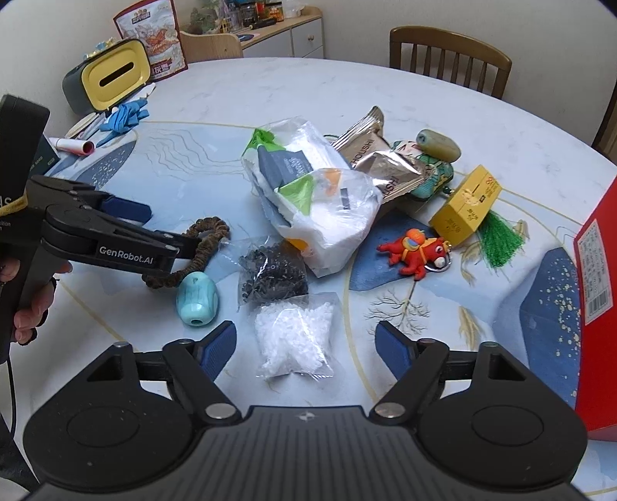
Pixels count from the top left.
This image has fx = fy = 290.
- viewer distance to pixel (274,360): 156 millimeters
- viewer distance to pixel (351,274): 210 millimeters
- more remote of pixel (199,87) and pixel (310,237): pixel (199,87)
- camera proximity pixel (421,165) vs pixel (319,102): pixel (421,165)
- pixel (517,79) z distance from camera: 728 millimeters
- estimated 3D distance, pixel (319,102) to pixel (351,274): 287 millimeters
